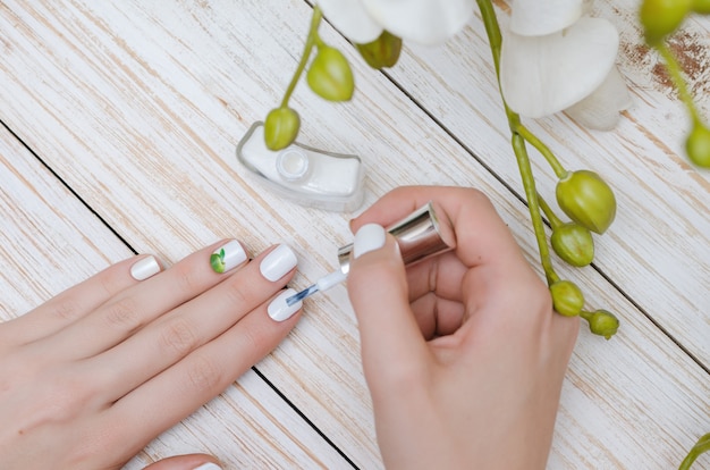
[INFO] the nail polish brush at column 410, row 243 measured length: 62 mm
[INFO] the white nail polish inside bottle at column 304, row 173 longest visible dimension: 53 mm
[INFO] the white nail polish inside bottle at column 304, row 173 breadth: 23 mm
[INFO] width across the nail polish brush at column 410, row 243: 14 mm
